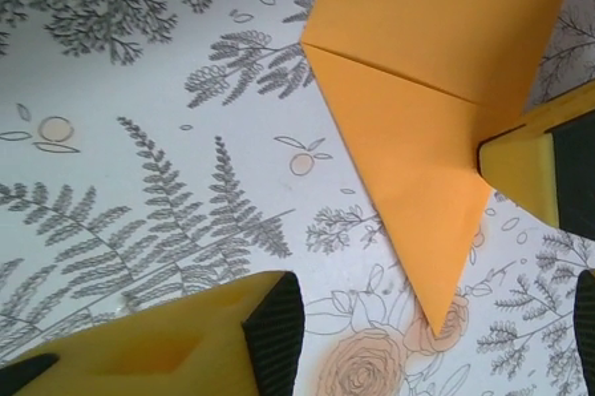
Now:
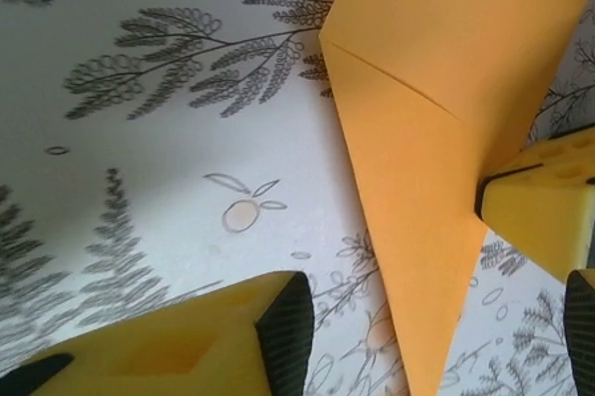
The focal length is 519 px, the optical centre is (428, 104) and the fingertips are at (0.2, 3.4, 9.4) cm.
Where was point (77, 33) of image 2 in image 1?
[188, 55]
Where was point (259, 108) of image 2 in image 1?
[303, 90]
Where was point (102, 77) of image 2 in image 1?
[205, 80]
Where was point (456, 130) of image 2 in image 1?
[437, 99]
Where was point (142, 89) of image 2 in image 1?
[229, 85]
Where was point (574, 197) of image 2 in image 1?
[534, 146]
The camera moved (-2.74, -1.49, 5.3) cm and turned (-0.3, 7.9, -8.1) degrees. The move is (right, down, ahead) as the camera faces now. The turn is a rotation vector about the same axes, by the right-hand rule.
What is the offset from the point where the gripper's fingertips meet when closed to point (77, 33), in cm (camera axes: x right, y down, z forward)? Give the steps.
Match in image 1: (188, 55)
Lens distortion: small
Corrected for the turn = (188, 55) rotated by (0.3, -7.9, 8.1) degrees = (105, 7)
Disparity in x = 105 - 77 = 28 px
Pixels from centre = 105 - 428 = -323 px
Depth = (focal length · move right - pixels from centre · move ahead) / disparity = (519 · (-2.74) - (-323) · 5.3) / 28 = (-1422.06 - (-1711.9)) / 28 = 289.84 / 28 = 10.4 cm
Right of the camera = (x - centre x) · depth / focal length = (77 - 428) · 10.4 / 519 = -7.0 cm
Down from the camera = (y - centre y) · depth / focal length = (33 - 104) · 10.4 / 519 = -1.4 cm
From the fingertips = (right, down, depth) - fingertips = (-7.0, -1.4, 10.4) - (0.2, 3.4, 9.4) = (-7.2, -4.8, 1.0) cm
Between the fingers? no
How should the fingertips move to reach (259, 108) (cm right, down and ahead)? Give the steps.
Match in image 1: (303, 90)
Lens distortion: small
Corrected for the turn = (303, 90) rotated by (0.3, -7.9, 8.1) degrees = (228, 63)
Disparity in y = 63 - 108 = -45 px
Pixels from centre = 63 - 104 = -41 px
Depth = (focal length · move down - pixels from centre · move ahead) / disparity = (519 · (-1.49) - (-41) · 5.3) / (-45) = (-773.31 - (-217.3)) / (-45) = -556.01 / (-45) = 12.4 cm
Right of the camera = (x - centre x) · depth / focal length = (259 - 428) · 12.4 / 519 = -4.0 cm
Down from the camera = (y - centre y) · depth / focal length = (108 - 104) · 12.4 / 519 = 0.1 cm
From the fingertips = (right, down, depth) - fingertips = (-4.0, 0.1, 12.4) - (0.2, 3.4, 9.4) = (-4.2, -3.3, 3.0) cm
Between the fingers? no
